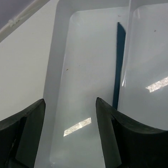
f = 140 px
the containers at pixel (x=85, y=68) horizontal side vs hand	right
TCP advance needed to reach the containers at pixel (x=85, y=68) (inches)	3.0
